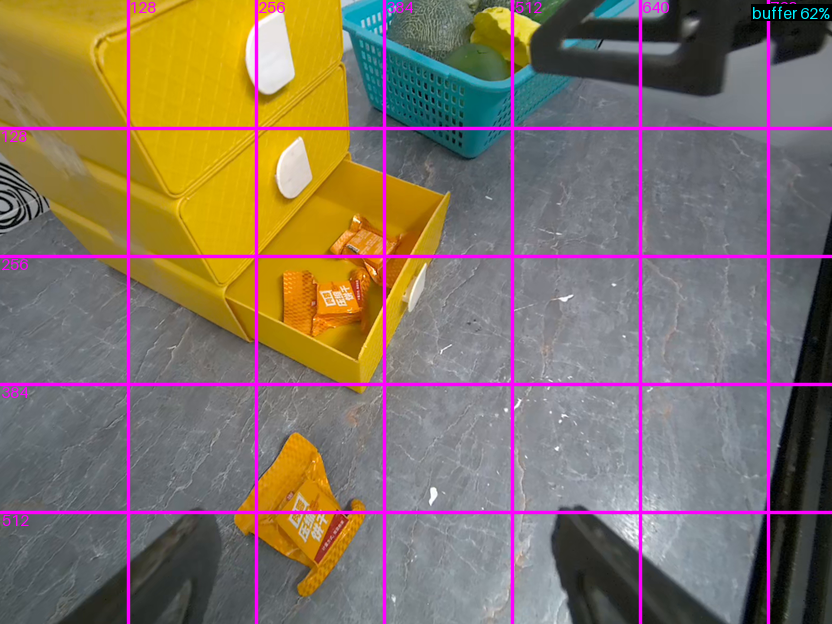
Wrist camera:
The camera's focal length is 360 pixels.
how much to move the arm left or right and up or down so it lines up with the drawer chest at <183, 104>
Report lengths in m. Left 0.102 metres and up 0.096 metres
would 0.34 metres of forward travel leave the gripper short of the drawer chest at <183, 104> No
